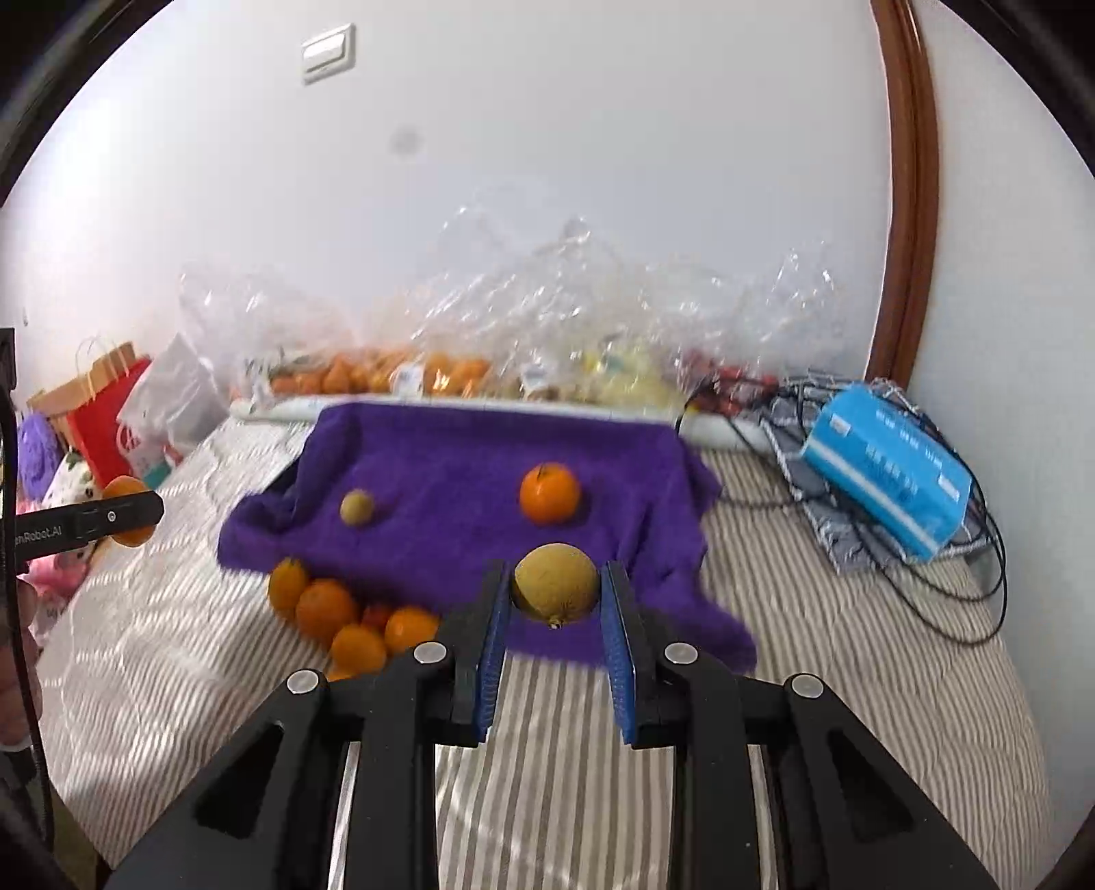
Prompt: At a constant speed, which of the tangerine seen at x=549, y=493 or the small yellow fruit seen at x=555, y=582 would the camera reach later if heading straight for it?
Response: the tangerine

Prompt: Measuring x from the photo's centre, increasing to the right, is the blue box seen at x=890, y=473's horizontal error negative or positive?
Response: positive

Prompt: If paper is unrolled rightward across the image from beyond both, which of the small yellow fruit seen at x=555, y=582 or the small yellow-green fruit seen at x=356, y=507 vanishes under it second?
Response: the small yellow fruit

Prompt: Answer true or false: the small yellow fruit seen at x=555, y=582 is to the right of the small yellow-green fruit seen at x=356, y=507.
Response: true

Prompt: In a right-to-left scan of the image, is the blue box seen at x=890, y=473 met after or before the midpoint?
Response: before

